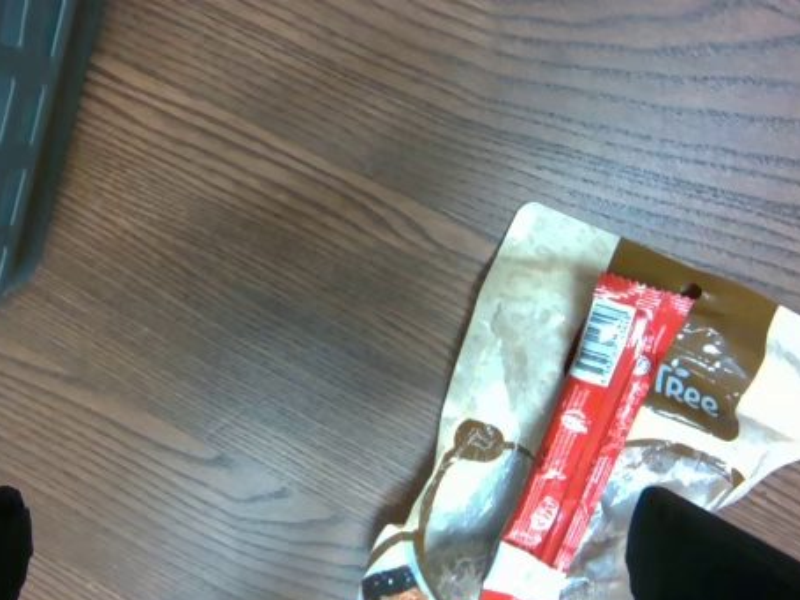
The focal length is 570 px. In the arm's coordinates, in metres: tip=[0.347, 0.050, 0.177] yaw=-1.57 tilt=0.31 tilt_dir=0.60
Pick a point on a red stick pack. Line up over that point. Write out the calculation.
Red stick pack: pixel (635, 322)
Where the gripper would land: (387, 314)
Gap right in the image ≈ 0.096 m
Gap up in the image ≈ 0.009 m
Image right, in the arm's axes = (cos(yaw), sin(yaw)) = (cos(-1.57), sin(-1.57)) = (0.001, -1.000)
Image up, in the arm's axes = (-sin(yaw), cos(yaw)) = (1.000, 0.001)
Move = gap right × image right + gap up × image up = 0.096 × (0.001, -1.000) + 0.009 × (1.000, 0.001) = (0.009, -0.096) m
New position = tip + move = (0.347, 0.050) + (0.009, -0.096) = (0.356, -0.046) m
Length of the move = √(0.009² + (-0.096)²) = 0.096 m
Lined up before moving (within 0.02 m)? 0.096 ≥ 0.02, so no
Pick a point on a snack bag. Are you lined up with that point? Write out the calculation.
Snack bag: pixel (751, 379)
Where the gripper would land: (387, 314)
Gap right in the image ≈ 0.149 m
Gap up in the image ≈ -0.015 m
Image right, in the arm's axes = (cos(yaw), sin(yaw)) = (cos(-1.57), sin(-1.57)) = (0.001, -1.000)
Image up, in the arm's axes = (-sin(yaw), cos(yaw)) = (1.000, 0.001)
Move = gap right × image right + gap up × image up = 0.149 × (0.001, -1.000) + (-0.015) × (1.000, 0.001) = (-0.015, -0.149) m
New position = tip + move = (0.347, 0.050) + (-0.015, -0.149) = (0.332, -0.099) m
Length of the move = √((-0.015)² + (-0.149)²) = 0.150 m
Lined up (within 0.02 m)? 0.150 ≥ 0.02, so no
